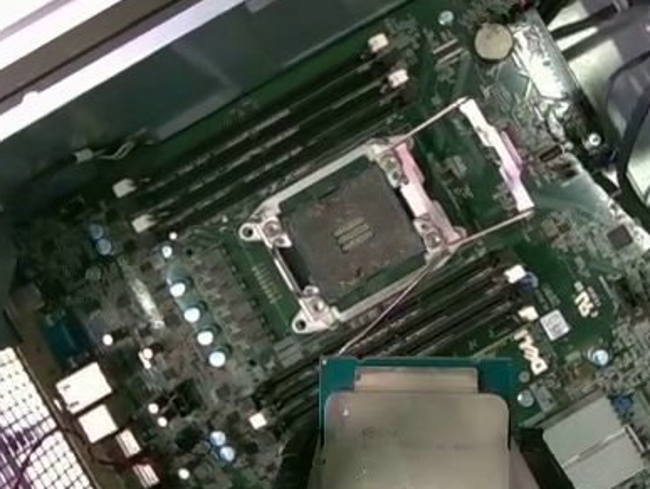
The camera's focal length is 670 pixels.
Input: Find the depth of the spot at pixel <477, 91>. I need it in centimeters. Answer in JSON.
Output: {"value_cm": 34.2}
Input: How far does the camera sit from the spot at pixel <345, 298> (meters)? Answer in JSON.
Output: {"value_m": 0.352}
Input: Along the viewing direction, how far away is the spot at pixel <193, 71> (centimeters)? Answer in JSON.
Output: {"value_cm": 27.2}
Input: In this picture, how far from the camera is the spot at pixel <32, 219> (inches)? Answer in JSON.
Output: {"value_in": 14.1}
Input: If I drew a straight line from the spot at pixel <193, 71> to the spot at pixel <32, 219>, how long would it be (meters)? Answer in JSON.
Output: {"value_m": 0.143}
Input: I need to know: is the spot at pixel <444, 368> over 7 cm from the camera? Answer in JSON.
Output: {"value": true}
